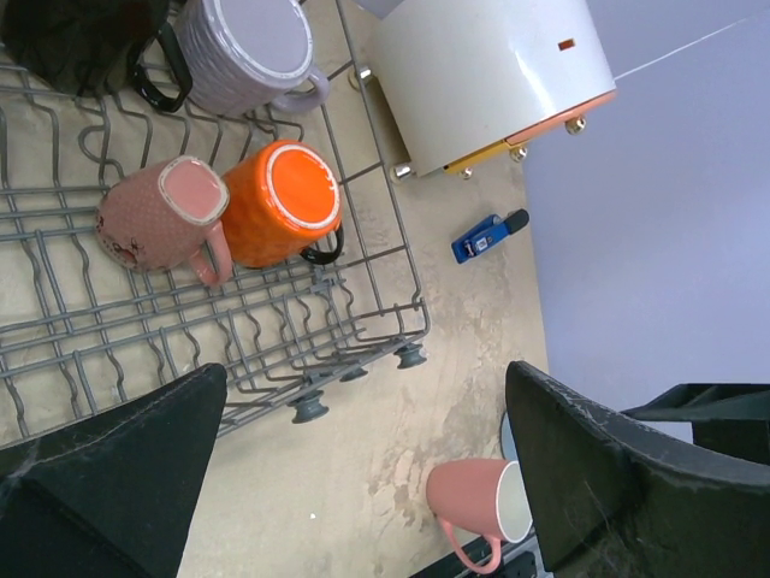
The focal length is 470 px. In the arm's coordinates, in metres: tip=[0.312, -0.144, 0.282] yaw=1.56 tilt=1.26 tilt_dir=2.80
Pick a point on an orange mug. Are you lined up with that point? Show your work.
Orange mug: pixel (284, 207)
Spot straight below the gripper: (104, 404)
Error right in the picture ≈ 0.071 m
Error up in the picture ≈ 0.143 m
Picture right, in the arm's axes = (cos(yaw), sin(yaw)) = (cos(1.56), sin(1.56)) = (0.011, 1.000)
Picture up, in the arm's axes = (-sin(yaw), cos(yaw)) = (-1.000, 0.011)
Move = error right × picture right + error up × picture up = 0.071 × (0.011, 1.000) + 0.143 × (-1.000, 0.011) = (-0.142, 0.073) m
Goal = tip + move = (0.312, -0.144) + (-0.142, 0.073) = (0.170, -0.071) m
Distance to move = √((-0.142)² + 0.073²) = 0.160 m
Lined up (within 0.02 m)? 0.160 ≥ 0.02, so no
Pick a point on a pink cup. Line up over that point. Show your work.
Pink cup: pixel (157, 219)
Spot straight below the gripper: (104, 404)
Error right in the picture ≈ -0.011 m, after correcting for the viewing angle (in raw pixels, the point is right of the landing spot)
Error up in the picture ≈ 0.110 m
Picture right, in the arm's axes = (cos(yaw), sin(yaw)) = (cos(1.56), sin(1.56)) = (0.011, 1.000)
Picture up, in the arm's axes = (-sin(yaw), cos(yaw)) = (-1.000, 0.011)
Move = error right × picture right + error up × picture up = -0.011 × (0.011, 1.000) + 0.110 × (-1.000, 0.011) = (-0.110, -0.010) m
Goal = tip + move = (0.312, -0.144) + (-0.110, -0.010) = (0.202, -0.154) m
Distance to move = √((-0.110)² + (-0.010)²) = 0.110 m
Lined up before moving (within 0.02 m)? 0.110 ≥ 0.02, so no
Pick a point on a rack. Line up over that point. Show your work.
Rack: pixel (94, 334)
Spot straight below the gripper: (104, 404)
Error right in the picture ≈ -0.015 m
Error up in the picture ≈ 0.048 m
Picture right, in the arm's axes = (cos(yaw), sin(yaw)) = (cos(1.56), sin(1.56)) = (0.011, 1.000)
Picture up, in the arm's axes = (-sin(yaw), cos(yaw)) = (-1.000, 0.011)
Move = error right × picture right + error up × picture up = -0.015 × (0.011, 1.000) + 0.048 × (-1.000, 0.011) = (-0.048, -0.014) m
Goal = tip + move = (0.312, -0.144) + (-0.048, -0.014) = (0.264, -0.158) m
Distance to move = √((-0.048)² + (-0.014)²) = 0.050 m
Lined up before moving (within 0.02 m)? 0.050 ≥ 0.02, so no
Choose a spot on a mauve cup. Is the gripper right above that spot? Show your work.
Mauve cup: pixel (247, 48)
Spot straight below the gripper: (104, 404)
Error right in the picture ≈ 0.028 m
Error up in the picture ≈ 0.259 m
Picture right, in the arm's axes = (cos(yaw), sin(yaw)) = (cos(1.56), sin(1.56)) = (0.011, 1.000)
Picture up, in the arm's axes = (-sin(yaw), cos(yaw)) = (-1.000, 0.011)
Move = error right × picture right + error up × picture up = 0.028 × (0.011, 1.000) + 0.259 × (-1.000, 0.011) = (-0.259, 0.031) m
Goal = tip + move = (0.312, -0.144) + (-0.259, 0.031) = (0.053, -0.113) m
Distance to move = √((-0.259)² + 0.031²) = 0.261 m
Lined up (within 0.02 m)? 0.261 ≥ 0.02, so no
